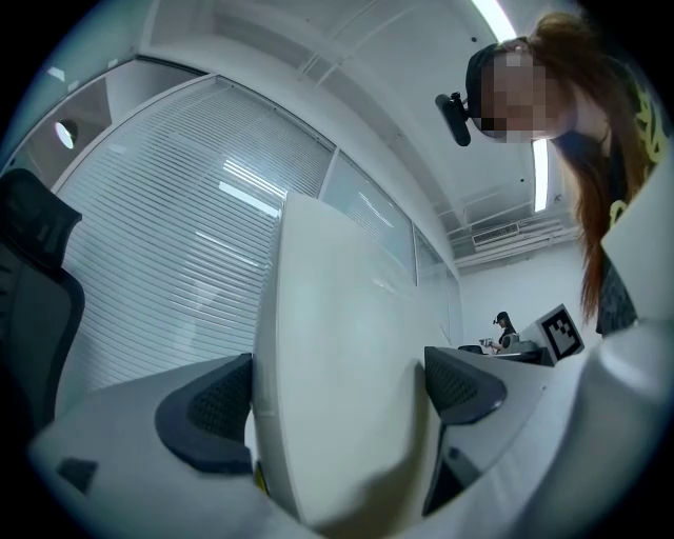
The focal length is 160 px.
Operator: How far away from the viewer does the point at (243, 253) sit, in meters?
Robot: 0.519m
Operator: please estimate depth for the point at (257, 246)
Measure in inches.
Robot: 21.9in
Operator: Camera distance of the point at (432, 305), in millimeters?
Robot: 1492mm
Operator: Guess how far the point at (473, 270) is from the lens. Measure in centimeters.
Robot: 265.8cm
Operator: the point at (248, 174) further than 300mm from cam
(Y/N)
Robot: Y
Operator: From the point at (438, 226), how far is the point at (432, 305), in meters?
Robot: 1.593m
